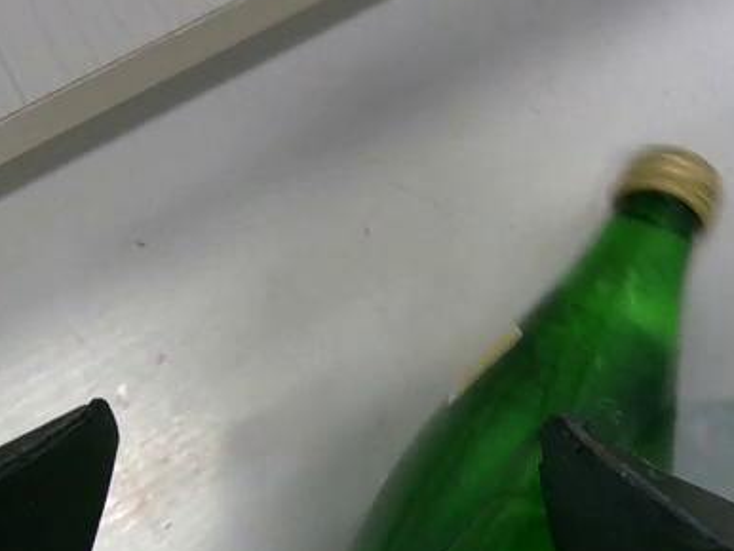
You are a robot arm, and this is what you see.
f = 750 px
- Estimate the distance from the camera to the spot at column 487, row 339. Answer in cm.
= 22.3
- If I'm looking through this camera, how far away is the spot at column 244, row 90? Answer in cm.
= 24.0
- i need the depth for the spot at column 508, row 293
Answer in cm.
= 22.6
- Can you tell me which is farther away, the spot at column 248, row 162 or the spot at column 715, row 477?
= spot at column 248, row 162
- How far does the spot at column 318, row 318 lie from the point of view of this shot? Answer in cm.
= 22.3
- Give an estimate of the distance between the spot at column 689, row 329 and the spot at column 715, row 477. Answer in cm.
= 4.6
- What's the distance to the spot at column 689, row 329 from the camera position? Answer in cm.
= 22.5
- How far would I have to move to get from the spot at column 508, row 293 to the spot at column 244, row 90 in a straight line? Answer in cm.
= 10.4
